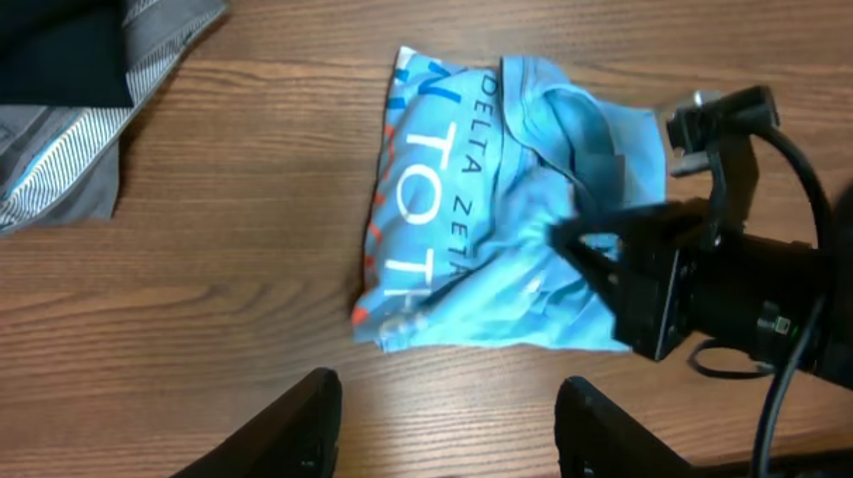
- If the blue fabric at <511, 151> stays put, which way does the black cloth at <61, 11> go to reach it, right or left?
- right
- in the photo, does the blue fabric at <511, 151> have to go down or up to get to the black cloth at <61, 11>?
- up
- Does a forward translation of 15 cm carry the gripper's fingertips past the point level with the blue fabric at <511, 151>? (Y/N)
- N
- Does moving the black cloth at <61, 11> to where the blue fabric at <511, 151> is mean moving it farther from the camera or closer to the camera?
- farther
